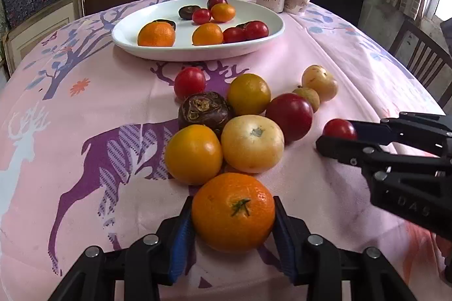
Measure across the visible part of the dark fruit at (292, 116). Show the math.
True size ≈ 3.7 cm
Endpoints: (277, 96), (306, 134)
Apparent size = √((306 − 277)² + (134 − 96)²) = 48 px
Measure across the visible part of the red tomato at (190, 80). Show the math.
True size ≈ 2.8 cm
Endpoints: (173, 88), (204, 75)
Apparent size = √((204 − 173)² + (88 − 75)²) = 34 px
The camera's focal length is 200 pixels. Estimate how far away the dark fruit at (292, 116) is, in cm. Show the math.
Depth = focal length × true size / apparent size = 200 × 3.7 / 48 = 15.4 cm
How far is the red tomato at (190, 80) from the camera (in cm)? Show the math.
Depth = focal length × true size / apparent size = 200 × 2.8 / 34 = 16.5 cm
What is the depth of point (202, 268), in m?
0.105
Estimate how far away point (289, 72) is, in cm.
22.1
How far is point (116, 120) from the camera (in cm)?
16.3
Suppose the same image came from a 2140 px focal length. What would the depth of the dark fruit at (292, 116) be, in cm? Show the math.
Depth = focal length × true size / apparent size = 2140 × 3.7 / 48 = 165.0 cm
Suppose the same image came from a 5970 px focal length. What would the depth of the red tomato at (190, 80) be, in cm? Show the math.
Depth = focal length × true size / apparent size = 5970 × 2.8 / 34 = 491.6 cm
